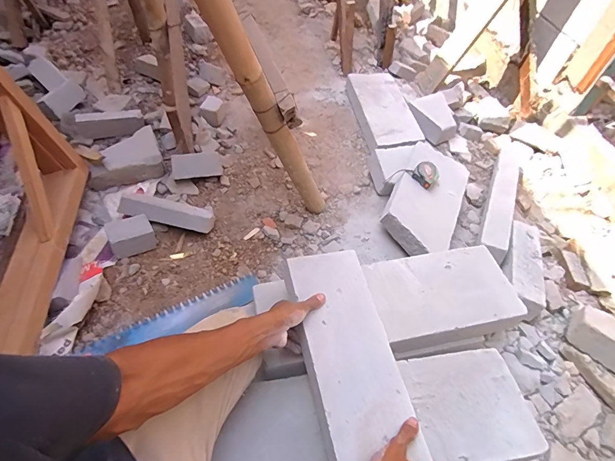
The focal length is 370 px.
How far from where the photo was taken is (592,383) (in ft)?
3.001

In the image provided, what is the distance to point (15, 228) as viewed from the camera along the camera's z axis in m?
1.017

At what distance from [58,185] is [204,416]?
830 mm

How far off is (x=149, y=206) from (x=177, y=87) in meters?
0.526

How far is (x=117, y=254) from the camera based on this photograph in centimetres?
101.2

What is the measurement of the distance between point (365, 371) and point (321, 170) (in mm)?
863

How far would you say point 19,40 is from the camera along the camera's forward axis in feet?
5.687

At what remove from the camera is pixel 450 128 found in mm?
1512

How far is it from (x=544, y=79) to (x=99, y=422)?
210.3cm

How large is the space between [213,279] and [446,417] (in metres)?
0.653

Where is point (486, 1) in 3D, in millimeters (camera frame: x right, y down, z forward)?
(810, -1036, 1687)

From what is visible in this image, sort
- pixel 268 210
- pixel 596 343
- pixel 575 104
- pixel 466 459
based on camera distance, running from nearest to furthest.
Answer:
1. pixel 466 459
2. pixel 596 343
3. pixel 268 210
4. pixel 575 104

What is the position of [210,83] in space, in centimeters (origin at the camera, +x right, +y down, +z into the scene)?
(-41.9, -63.2, 160.2)

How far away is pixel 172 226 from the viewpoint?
1092 mm

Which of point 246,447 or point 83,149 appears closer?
point 246,447

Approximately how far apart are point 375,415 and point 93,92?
63.47 inches

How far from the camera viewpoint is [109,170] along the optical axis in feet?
3.848

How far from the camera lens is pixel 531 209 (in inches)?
54.52

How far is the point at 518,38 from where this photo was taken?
6.380ft

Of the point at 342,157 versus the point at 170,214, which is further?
the point at 342,157

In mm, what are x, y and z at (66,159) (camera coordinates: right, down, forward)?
(-698, -205, 1077)

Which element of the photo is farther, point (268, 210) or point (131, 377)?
point (268, 210)

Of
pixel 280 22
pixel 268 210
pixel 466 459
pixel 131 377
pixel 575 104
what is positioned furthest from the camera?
pixel 280 22
